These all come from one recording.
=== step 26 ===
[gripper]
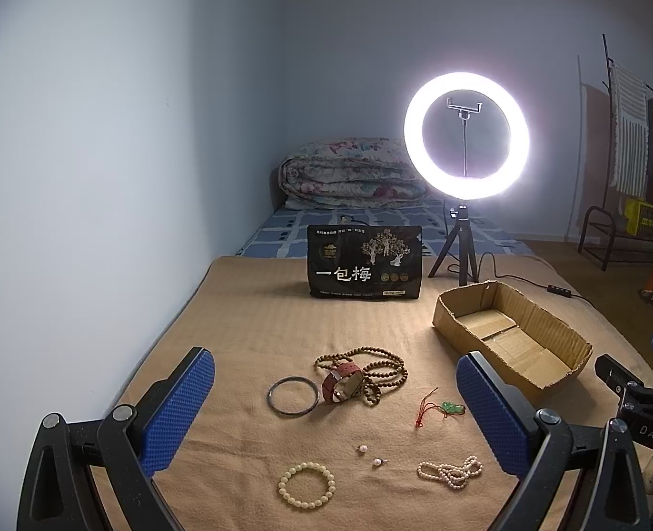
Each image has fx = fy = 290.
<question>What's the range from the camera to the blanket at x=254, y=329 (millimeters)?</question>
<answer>Roughly 516 mm</answer>
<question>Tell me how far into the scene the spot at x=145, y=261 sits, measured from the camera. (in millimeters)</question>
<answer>Roughly 470 mm</answer>
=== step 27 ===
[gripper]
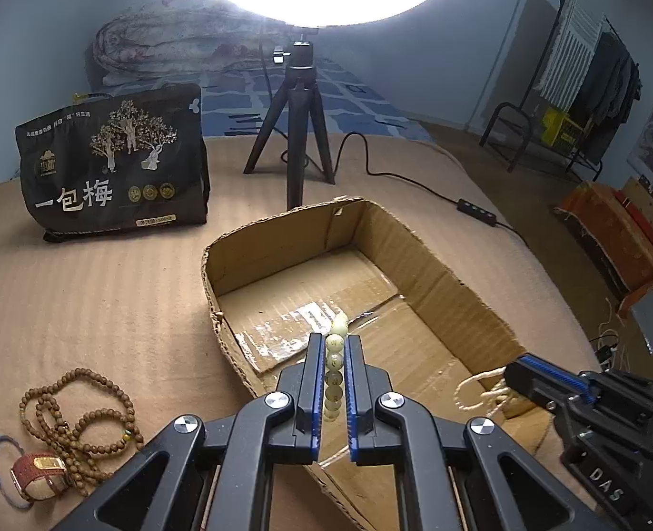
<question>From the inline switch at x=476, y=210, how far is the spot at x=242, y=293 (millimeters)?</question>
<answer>Roughly 361 mm</answer>
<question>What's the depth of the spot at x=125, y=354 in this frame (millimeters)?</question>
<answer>Roughly 192 mm</answer>
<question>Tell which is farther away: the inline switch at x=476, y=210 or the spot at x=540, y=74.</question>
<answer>The spot at x=540, y=74</answer>
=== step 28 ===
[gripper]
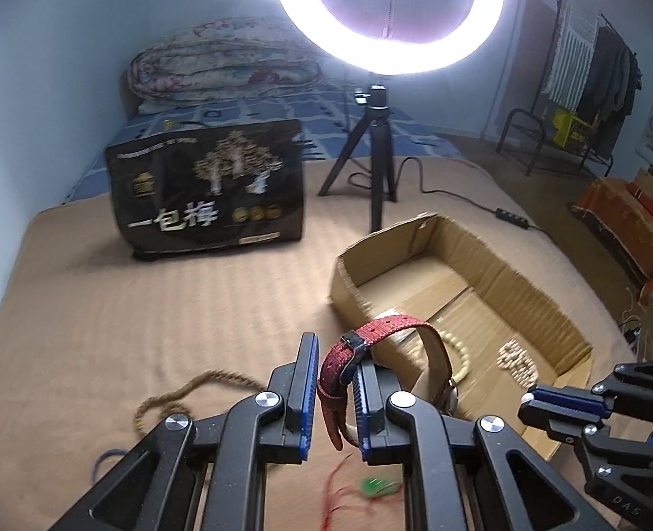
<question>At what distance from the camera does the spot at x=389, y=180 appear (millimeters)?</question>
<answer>Roughly 436 mm</answer>
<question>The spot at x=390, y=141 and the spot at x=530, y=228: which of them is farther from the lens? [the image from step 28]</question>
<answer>The spot at x=530, y=228</answer>
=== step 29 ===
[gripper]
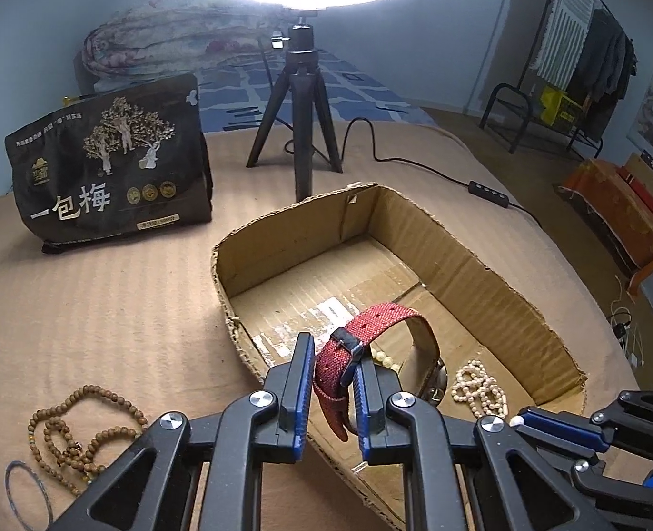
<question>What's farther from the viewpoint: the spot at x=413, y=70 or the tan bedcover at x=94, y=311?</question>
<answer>The spot at x=413, y=70</answer>
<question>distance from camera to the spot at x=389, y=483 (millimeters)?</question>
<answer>Roughly 148 mm</answer>
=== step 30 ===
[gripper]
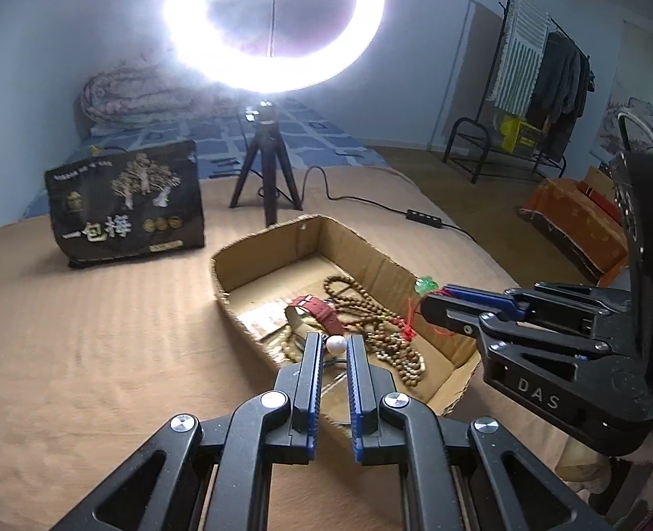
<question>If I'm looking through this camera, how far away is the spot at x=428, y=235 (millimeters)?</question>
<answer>Roughly 499 mm</answer>
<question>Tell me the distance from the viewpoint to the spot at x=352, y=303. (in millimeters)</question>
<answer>Roughly 336 mm</answer>
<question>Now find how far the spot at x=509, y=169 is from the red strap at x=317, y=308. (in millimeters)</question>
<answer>Roughly 2689 mm</answer>
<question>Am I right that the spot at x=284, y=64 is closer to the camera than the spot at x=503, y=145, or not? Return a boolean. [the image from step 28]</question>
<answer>True</answer>
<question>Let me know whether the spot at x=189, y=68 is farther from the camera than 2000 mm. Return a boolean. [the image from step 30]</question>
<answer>False</answer>
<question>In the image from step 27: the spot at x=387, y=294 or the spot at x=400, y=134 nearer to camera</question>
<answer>The spot at x=387, y=294</answer>
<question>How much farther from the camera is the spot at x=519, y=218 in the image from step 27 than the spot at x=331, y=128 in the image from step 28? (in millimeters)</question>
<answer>425 mm</answer>
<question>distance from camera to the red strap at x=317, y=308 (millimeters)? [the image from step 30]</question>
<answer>Roughly 262 mm</answer>
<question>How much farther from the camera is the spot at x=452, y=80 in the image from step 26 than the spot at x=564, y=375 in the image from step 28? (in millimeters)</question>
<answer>189 mm</answer>
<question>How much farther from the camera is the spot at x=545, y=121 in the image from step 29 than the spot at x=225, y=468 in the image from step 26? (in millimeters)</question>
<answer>1145 mm</answer>
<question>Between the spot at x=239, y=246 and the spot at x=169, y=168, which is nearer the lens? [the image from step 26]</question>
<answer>The spot at x=169, y=168</answer>
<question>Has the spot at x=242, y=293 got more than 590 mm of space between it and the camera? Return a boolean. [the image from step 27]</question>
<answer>False</answer>
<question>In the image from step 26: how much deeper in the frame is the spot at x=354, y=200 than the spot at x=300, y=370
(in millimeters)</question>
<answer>Roughly 910 mm</answer>
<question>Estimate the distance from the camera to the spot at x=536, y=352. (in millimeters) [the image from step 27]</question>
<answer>Roughly 265 mm</answer>
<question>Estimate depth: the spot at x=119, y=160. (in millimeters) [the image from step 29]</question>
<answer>Roughly 214 mm</answer>
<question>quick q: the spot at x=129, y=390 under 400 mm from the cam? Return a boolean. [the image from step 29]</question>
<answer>True</answer>
